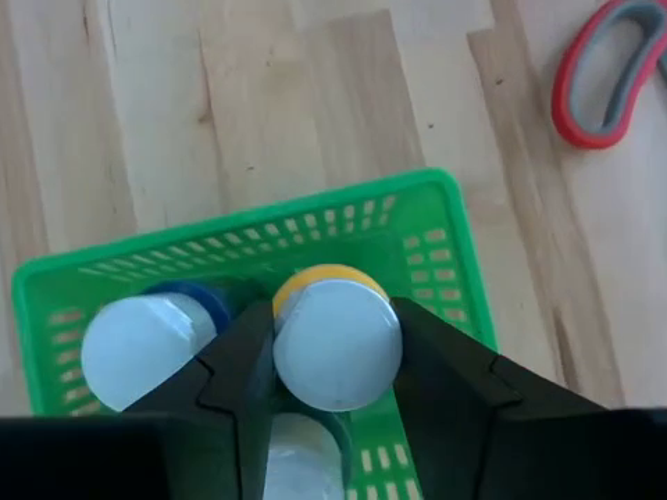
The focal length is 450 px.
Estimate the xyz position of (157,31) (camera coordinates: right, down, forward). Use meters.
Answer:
(-0.083, -0.104, 0.207)

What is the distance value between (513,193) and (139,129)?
0.561 feet

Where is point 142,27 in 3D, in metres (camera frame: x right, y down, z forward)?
(-0.091, -0.106, 0.207)

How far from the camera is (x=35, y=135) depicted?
205 millimetres

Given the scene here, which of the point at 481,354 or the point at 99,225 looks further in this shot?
the point at 99,225

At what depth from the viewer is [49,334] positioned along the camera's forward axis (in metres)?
0.150

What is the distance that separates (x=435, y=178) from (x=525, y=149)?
0.267ft

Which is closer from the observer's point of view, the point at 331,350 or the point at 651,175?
the point at 331,350

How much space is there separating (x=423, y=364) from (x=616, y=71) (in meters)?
0.186

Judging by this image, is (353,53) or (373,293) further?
(353,53)

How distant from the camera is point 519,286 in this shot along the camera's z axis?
200mm

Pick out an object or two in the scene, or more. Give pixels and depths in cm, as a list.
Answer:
- white-capped blue bottle [141,353]: 10.0 cm
- white-capped yellow bottle [335,342]: 9.0 cm

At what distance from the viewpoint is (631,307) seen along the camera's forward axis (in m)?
0.200

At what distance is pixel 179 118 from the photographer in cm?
20.5

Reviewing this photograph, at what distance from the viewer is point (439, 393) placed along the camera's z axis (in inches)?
2.98

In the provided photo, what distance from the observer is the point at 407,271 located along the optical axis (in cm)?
19.8

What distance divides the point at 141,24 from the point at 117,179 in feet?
0.247

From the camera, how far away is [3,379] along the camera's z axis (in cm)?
20.0
